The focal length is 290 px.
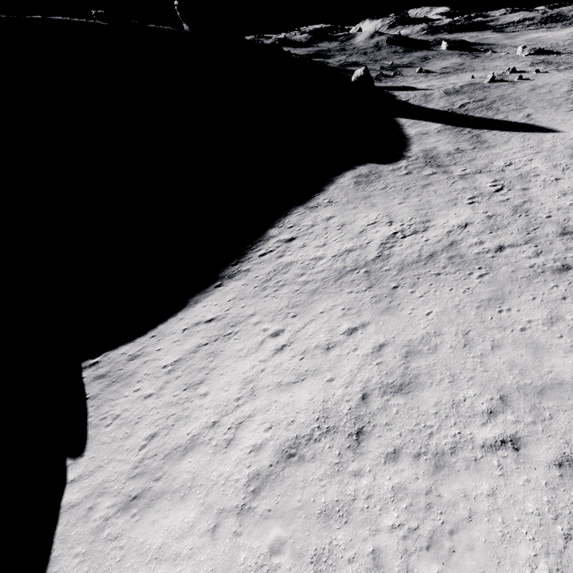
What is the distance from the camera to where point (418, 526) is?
695 cm

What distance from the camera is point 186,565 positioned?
7238 mm

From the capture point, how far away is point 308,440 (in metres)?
9.23

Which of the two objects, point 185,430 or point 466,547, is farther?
point 185,430

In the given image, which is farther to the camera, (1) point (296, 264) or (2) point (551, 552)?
(1) point (296, 264)

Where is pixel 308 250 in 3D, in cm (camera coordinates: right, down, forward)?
(145, -240, 1894)

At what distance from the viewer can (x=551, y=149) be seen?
26781 mm

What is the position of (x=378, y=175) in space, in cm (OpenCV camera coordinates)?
(871, -1058, 2720)

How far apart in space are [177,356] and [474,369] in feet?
40.0

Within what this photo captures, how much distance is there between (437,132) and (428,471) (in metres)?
40.5

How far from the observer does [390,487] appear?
25.4 ft

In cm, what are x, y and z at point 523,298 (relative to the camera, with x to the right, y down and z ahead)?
(998, 51, 1208)

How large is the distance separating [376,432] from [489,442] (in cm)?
303

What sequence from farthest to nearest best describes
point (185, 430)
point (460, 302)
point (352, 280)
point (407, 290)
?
point (352, 280)
point (407, 290)
point (460, 302)
point (185, 430)

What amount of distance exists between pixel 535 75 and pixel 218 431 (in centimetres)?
7562

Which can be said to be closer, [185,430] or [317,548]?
[317,548]

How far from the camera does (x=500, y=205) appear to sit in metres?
19.1

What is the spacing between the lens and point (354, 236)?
62.6ft

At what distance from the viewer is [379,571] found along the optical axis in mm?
6465

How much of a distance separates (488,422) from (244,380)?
8328 millimetres

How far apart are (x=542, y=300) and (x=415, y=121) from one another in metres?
37.8

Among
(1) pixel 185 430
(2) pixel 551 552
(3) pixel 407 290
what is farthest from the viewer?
(3) pixel 407 290

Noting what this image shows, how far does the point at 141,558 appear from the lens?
7551 mm
